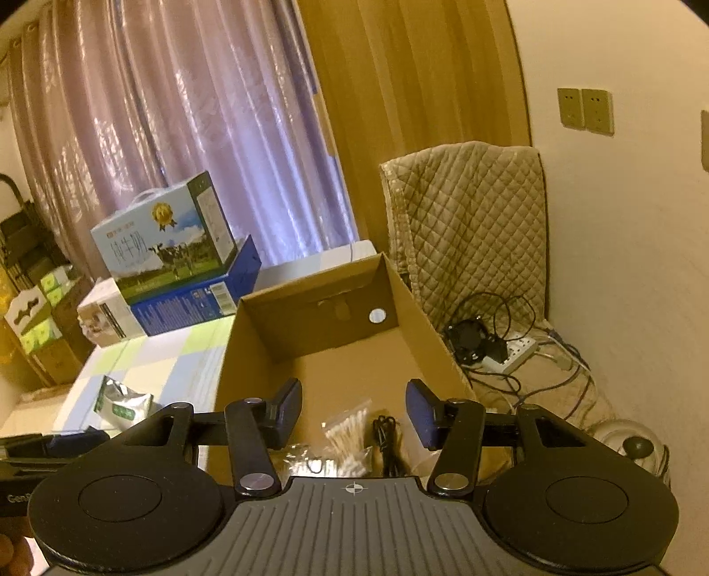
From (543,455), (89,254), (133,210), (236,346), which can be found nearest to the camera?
(543,455)

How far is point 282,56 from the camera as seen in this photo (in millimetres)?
1129

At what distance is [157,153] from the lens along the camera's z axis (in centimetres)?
129.6

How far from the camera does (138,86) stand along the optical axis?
3.535 ft

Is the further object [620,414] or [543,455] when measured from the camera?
[620,414]

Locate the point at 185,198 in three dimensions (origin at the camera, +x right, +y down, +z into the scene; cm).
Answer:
(-31.0, -19.9, 52.8)

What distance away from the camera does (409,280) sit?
2.591 feet

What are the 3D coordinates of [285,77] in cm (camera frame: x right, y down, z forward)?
(-30.3, -101.1, 118.9)

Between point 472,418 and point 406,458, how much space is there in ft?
0.859

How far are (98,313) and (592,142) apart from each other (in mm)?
1171

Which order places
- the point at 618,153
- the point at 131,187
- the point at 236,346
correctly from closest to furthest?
the point at 236,346
the point at 618,153
the point at 131,187

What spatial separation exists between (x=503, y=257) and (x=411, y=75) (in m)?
0.498

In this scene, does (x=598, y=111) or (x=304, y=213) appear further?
(x=304, y=213)

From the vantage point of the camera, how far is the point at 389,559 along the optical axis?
1.52 inches

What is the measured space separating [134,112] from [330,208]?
1147mm

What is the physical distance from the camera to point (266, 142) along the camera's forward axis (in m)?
1.367

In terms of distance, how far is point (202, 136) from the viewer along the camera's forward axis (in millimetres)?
1317

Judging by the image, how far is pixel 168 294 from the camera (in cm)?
62.8

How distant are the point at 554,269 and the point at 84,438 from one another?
3.259 feet

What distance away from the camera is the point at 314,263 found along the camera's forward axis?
77.6 centimetres

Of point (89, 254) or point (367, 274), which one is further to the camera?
point (89, 254)

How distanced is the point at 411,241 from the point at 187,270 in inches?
19.57

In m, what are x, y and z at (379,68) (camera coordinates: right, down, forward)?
(0.056, -0.523, 0.592)
